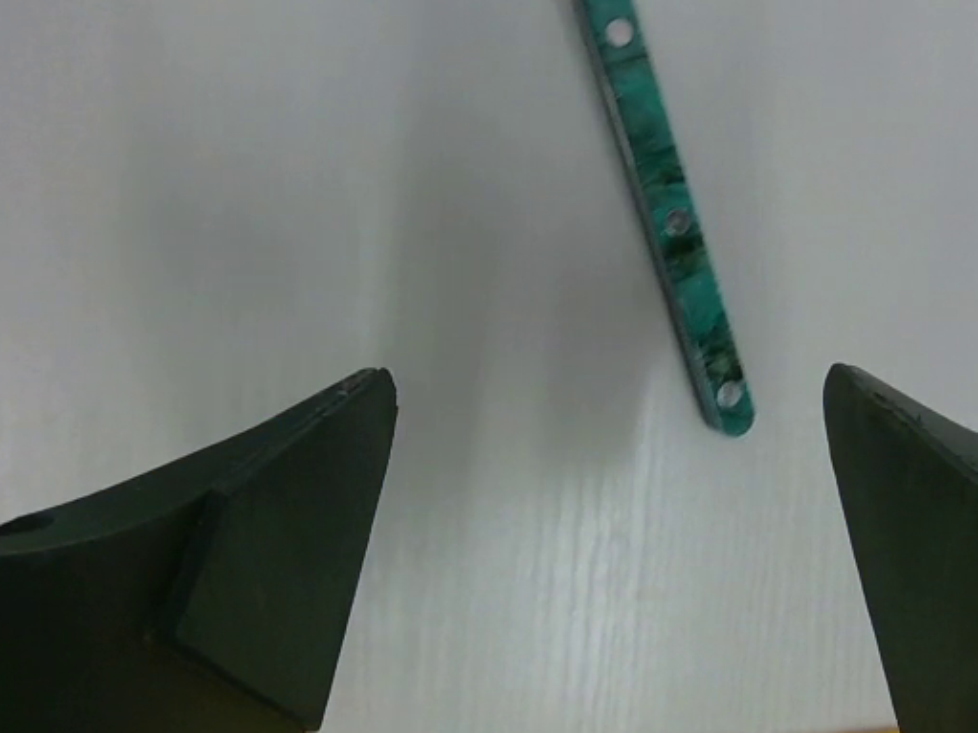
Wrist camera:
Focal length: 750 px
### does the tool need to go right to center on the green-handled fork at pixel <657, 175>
Yes

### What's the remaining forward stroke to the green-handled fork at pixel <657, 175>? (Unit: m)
0.055 m

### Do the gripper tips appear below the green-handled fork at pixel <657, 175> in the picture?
Yes

